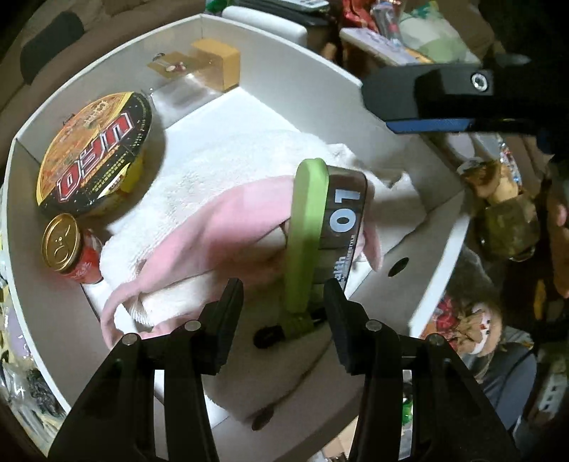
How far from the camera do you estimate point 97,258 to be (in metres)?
0.141

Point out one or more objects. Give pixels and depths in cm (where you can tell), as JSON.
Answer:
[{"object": "instant noodle bowl", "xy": [95, 152]}, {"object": "white towel", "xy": [213, 167], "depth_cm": 15.3}, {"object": "yellow block", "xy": [217, 64], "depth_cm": 20.3}, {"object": "white box", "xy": [312, 81], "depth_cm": 17.8}, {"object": "pink cloth", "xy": [220, 231], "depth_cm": 14.7}, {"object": "gold-topped red can", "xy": [67, 248]}]

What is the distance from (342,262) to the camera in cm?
14.4

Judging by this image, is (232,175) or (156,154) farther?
(156,154)

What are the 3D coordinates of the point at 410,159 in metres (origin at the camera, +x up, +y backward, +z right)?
(0.062, -0.162, 0.112)

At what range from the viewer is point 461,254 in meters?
0.225

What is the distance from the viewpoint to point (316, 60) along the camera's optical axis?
154 mm

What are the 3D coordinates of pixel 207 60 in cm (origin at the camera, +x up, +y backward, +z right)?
(20.4, -19.3, -9.1)

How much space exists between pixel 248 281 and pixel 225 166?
8.5 centimetres

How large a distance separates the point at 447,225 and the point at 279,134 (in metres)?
0.155

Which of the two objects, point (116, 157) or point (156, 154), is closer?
point (116, 157)

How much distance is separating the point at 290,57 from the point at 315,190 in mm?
159

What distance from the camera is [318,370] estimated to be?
4.76 inches

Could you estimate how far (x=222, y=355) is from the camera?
73mm

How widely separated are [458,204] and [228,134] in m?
0.238

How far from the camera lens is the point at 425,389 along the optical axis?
0.046 meters

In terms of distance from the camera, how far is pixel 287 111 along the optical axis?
0.234 metres

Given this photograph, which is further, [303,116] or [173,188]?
[303,116]
